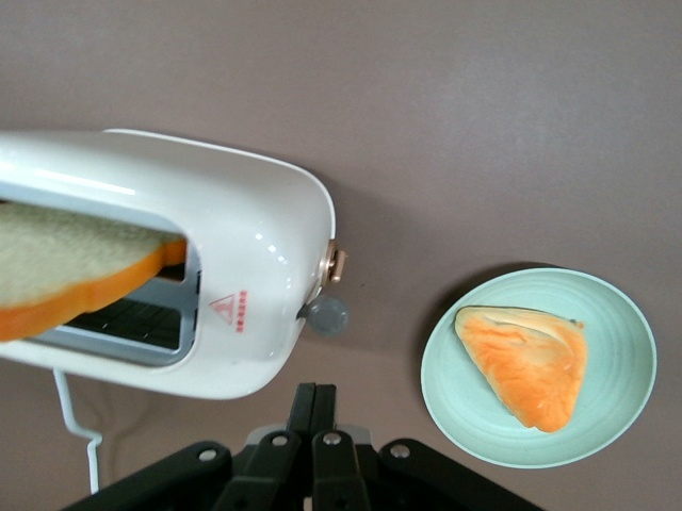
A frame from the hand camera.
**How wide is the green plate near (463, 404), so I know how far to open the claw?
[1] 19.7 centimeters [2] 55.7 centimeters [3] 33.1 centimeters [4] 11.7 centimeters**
1

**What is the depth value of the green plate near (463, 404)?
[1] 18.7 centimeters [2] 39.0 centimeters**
2

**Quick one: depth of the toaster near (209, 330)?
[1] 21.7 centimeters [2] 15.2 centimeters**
1

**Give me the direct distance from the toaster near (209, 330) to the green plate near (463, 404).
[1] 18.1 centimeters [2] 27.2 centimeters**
2

